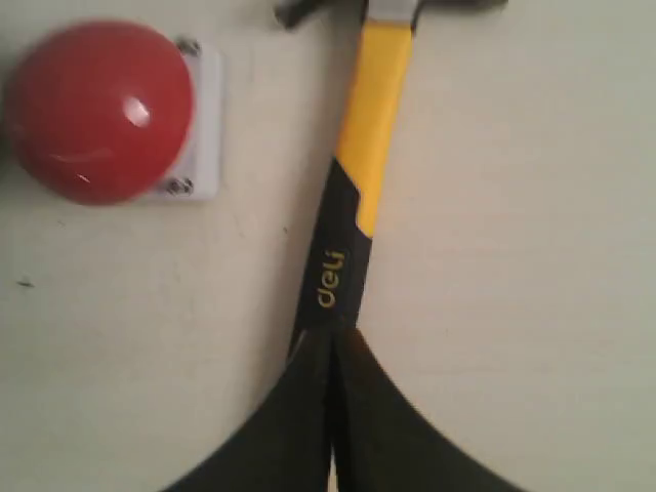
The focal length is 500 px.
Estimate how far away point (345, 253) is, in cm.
24.3
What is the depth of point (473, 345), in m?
0.255
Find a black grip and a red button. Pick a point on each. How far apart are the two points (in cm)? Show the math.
Black grip: pixel (334, 278), depth: about 24.4 cm
Red button: pixel (99, 112), depth: about 22.7 cm
Gap across the image: about 12.9 cm
Depth gap = 24.4 - 22.7 = 1.7 cm
Distance = sqrt(gap across the image^2 + depth gap^2) = sqrt(12.9^2 + 1.7^2) = 13.0 cm
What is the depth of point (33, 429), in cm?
30.8
